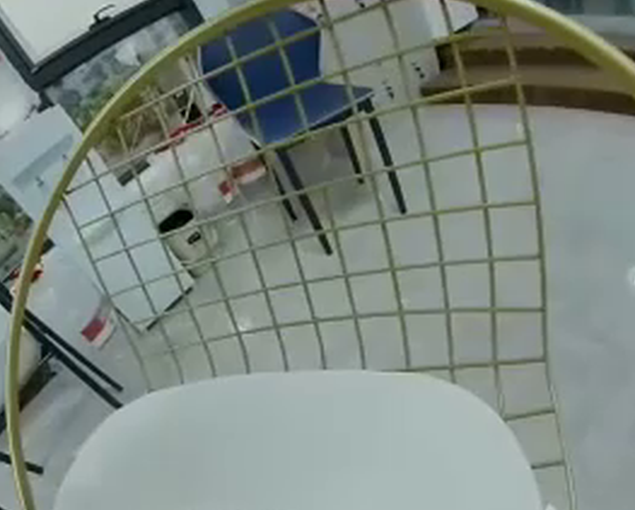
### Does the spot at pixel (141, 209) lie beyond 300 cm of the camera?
nope

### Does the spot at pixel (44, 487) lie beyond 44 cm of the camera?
yep

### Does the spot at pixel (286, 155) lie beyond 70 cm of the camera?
yep

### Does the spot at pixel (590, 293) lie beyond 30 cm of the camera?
yep

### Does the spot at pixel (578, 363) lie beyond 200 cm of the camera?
nope

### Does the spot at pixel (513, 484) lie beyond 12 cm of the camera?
yep

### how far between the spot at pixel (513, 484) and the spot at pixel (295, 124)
108.5 cm

